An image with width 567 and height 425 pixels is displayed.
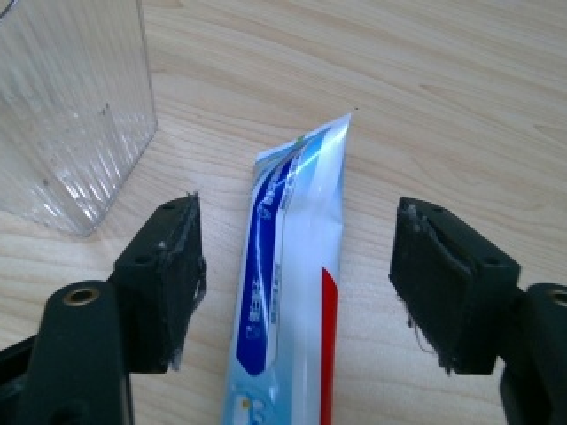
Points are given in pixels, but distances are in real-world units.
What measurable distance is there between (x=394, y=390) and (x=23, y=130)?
0.557 ft

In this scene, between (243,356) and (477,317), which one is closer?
(477,317)

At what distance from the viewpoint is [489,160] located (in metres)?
0.233

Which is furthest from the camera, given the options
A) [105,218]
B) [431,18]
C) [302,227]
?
[431,18]

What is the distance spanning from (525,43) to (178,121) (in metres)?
0.262

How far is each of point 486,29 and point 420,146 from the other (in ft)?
0.448

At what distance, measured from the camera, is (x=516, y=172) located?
231 millimetres

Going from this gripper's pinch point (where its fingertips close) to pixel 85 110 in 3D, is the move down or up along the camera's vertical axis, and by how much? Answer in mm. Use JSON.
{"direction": "up", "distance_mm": 46}

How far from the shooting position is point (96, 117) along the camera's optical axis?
0.148 metres

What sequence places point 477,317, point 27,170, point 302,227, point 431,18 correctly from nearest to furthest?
point 477,317
point 27,170
point 302,227
point 431,18

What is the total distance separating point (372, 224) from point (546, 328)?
0.459 ft

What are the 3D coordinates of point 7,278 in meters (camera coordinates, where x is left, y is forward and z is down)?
(0.123, 0.164, 0.030)

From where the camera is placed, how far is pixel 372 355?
0.560ft

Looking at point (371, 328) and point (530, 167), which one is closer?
point (371, 328)

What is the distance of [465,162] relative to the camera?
0.230 meters

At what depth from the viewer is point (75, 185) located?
0.495 feet

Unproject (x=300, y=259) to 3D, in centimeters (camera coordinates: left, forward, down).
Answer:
(-0.7, 15.5, 1.9)

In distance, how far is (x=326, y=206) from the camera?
0.556ft

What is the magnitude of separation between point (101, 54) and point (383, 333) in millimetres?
163

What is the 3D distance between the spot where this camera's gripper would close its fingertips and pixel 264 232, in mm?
42

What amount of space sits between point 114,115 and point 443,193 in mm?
173

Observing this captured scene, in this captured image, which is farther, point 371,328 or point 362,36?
point 362,36

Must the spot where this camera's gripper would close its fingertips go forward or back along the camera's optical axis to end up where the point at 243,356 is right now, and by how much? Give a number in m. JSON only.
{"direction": "forward", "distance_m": 0.018}

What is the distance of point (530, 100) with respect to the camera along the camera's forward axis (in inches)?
10.36

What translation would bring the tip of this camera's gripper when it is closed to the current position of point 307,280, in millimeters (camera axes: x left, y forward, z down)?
(-5, 39, 18)

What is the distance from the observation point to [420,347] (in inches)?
6.89

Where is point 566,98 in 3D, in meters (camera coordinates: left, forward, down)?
(-0.192, 0.269, -0.078)
